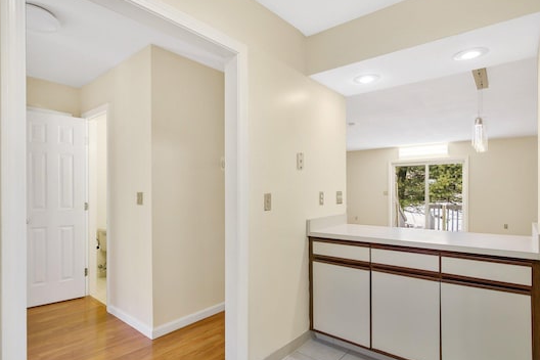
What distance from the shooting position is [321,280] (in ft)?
8.32

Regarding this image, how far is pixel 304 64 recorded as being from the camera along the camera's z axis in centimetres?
262

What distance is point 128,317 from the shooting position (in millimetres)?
2845

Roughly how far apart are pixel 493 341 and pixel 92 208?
4.42 meters

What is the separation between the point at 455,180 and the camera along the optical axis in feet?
26.5

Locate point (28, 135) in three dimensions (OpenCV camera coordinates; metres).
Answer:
(-2.63, -0.48, 3.26)

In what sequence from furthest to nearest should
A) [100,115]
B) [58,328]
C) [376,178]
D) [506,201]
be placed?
[376,178], [506,201], [100,115], [58,328]

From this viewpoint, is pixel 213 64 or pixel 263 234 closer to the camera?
pixel 263 234

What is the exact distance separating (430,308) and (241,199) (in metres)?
1.44

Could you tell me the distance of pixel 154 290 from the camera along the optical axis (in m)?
2.60

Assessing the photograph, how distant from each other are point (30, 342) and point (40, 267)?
1032mm

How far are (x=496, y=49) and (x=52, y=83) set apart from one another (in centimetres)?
431

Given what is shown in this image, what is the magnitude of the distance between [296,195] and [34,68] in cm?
301

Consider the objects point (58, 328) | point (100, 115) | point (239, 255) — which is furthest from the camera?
point (100, 115)

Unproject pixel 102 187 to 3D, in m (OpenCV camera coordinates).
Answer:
(-2.56, 0.12, 4.60)

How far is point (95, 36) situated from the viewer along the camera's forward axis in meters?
2.52

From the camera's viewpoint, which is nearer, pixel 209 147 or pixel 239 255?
pixel 239 255

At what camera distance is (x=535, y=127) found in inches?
235

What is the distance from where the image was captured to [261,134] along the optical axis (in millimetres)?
2154

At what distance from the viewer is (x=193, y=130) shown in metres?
3.01

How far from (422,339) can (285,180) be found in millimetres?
1427

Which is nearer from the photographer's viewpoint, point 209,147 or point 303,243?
point 303,243

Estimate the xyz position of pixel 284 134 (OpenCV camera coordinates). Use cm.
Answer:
(11, -35, 238)
